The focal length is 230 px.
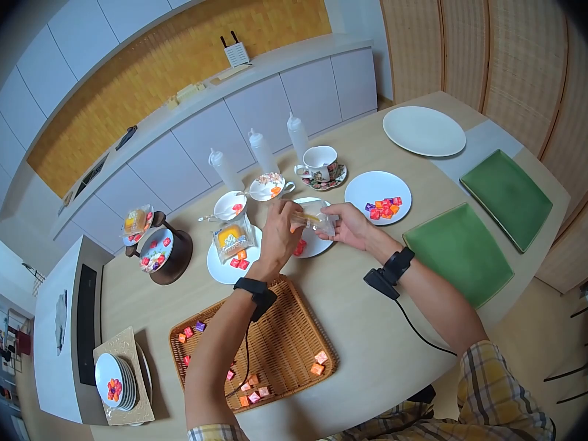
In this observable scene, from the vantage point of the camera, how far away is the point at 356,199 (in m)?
0.562

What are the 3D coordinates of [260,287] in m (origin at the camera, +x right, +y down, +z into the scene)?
(-0.055, 0.110, 0.355)

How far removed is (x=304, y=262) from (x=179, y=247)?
400mm

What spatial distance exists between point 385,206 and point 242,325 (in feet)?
1.377

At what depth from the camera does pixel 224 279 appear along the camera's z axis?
535 mm

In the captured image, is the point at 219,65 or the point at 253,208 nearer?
the point at 253,208

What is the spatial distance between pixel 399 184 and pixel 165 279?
0.733 metres

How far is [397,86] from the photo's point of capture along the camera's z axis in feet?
5.278

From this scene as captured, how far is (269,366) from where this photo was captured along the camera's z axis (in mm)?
400

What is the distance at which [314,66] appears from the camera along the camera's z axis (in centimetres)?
149.5

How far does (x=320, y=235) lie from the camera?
0.468m

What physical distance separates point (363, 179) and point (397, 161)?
0.157m

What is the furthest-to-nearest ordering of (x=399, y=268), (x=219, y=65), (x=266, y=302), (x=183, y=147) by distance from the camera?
(x=219, y=65), (x=183, y=147), (x=266, y=302), (x=399, y=268)

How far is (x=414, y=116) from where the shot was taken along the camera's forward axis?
68.0 centimetres

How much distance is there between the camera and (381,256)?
36.3 centimetres

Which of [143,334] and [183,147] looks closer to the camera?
[143,334]

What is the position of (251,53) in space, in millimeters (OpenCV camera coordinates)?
(-395, -1584, 1686)

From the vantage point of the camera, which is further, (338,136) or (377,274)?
(338,136)

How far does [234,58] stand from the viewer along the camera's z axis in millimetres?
1566

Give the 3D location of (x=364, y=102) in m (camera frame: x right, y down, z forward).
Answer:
(0.644, -1.081, 1.809)

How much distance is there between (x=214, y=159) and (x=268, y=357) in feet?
1.746

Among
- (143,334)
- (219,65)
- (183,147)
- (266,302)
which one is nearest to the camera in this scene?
(266,302)

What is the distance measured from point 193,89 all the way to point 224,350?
1860 millimetres
